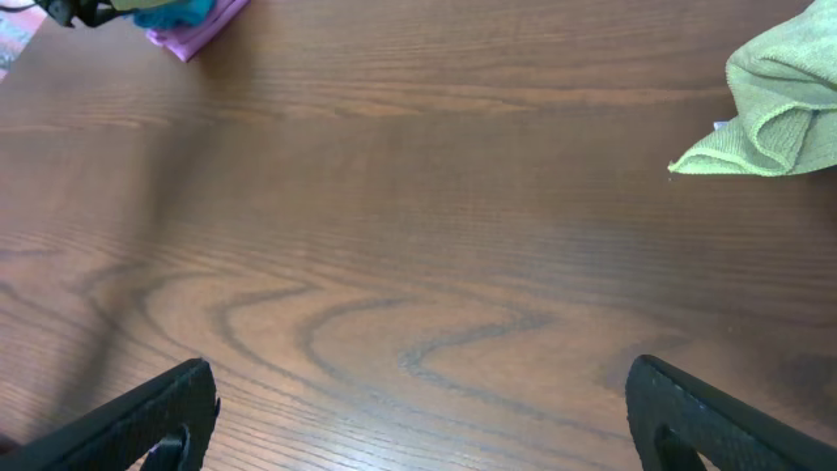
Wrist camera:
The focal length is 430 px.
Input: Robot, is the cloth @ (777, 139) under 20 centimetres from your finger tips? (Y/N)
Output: N
